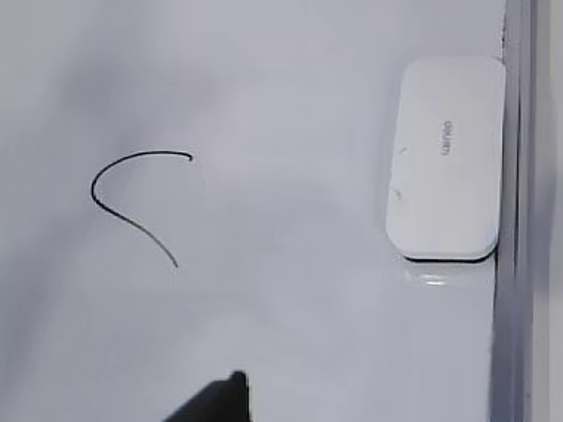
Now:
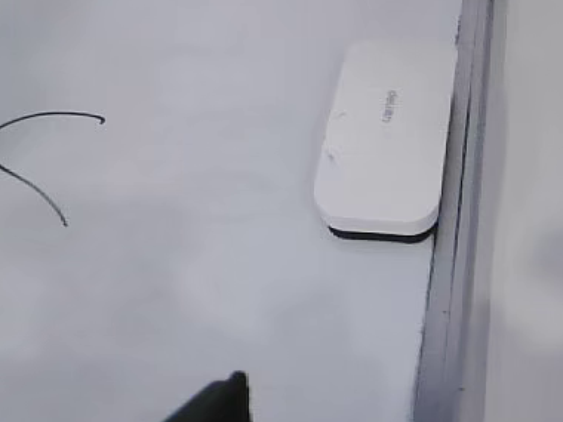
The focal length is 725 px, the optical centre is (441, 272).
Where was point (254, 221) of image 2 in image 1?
[335, 249]
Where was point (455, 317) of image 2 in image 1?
[519, 331]
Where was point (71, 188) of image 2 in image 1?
[176, 229]
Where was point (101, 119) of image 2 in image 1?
[189, 156]
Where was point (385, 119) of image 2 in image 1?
[444, 152]
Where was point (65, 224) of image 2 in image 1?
[177, 267]
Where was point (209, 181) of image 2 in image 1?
[292, 212]
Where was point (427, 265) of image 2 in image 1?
[491, 284]
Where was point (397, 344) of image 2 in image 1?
[470, 360]
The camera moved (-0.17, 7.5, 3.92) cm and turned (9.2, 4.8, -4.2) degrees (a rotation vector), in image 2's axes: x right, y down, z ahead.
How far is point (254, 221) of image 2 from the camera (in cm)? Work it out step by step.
Same point in image 1: (335, 249)
Lens distortion: small
With the camera's turn undone = (335, 249) rotated by (-9.2, -4.8, 4.2) degrees = (269, 356)
Shift in y = 356 − 221 = 135 px
Pixels from centre = 356 − 272 = 84 px
Depth = (focal length × move down − pixels from centre × move ahead) / shift = (725 × 7.5 − 84 × 3.92) / 135 = (5437.5 − 329.28) / 135 = 5108.22 / 135 = 37.8 cm
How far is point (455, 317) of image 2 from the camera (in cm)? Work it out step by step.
Same point in image 1: (519, 331)
Lens distortion: small
With the camera's turn undone = (519, 331) rotated by (-9.2, -4.8, 4.2) degrees = (450, 454)
Shift in y = 454 − 317 = 137 px
Pixels from centre = 454 − 272 = 182 px
Depth = (focal length × move down − pixels from centre × move ahead) / shift = (725 × 7.5 − 182 × 3.92) / 137 = (5437.5 − 713.44) / 137 = 4724.06 / 137 = 34.5 cm
